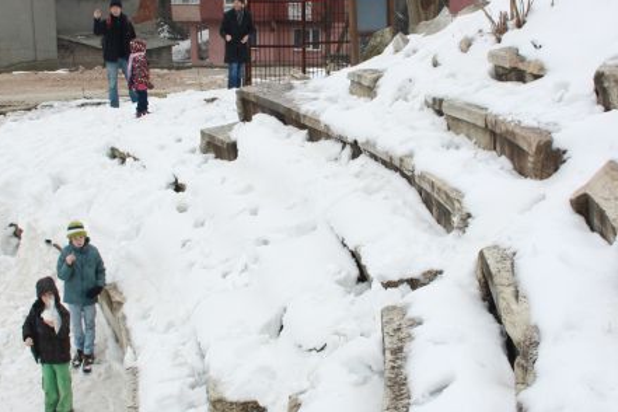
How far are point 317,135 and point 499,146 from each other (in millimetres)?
2987

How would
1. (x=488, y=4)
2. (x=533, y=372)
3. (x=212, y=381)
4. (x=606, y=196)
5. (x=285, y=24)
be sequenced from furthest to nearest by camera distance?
(x=285, y=24)
(x=488, y=4)
(x=212, y=381)
(x=606, y=196)
(x=533, y=372)

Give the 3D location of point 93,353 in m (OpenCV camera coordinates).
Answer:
(-1.89, 1.29, 8.64)

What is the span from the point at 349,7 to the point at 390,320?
434 inches

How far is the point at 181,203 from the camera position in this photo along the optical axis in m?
9.55

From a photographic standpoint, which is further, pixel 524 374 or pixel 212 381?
pixel 212 381

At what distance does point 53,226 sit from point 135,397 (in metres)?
4.42

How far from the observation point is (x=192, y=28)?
4713 centimetres

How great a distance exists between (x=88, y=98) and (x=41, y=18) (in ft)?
58.6

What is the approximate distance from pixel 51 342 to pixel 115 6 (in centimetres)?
688

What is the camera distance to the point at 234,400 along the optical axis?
5.82 m

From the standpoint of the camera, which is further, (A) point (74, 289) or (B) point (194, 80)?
(B) point (194, 80)

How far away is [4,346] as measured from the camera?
9338mm

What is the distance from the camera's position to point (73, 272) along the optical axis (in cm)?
840

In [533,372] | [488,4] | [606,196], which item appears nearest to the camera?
[533,372]

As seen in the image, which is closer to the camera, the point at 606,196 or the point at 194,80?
the point at 606,196

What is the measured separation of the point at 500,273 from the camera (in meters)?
4.67

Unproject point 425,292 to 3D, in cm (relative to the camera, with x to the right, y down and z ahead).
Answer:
(59, 44, 502)

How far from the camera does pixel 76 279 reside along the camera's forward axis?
8.41 m

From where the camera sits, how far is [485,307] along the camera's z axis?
15.8 feet

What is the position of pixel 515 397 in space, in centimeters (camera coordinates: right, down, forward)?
(82, 76, 397)

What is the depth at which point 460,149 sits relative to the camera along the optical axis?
6.92m

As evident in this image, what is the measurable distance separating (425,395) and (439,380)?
89 millimetres
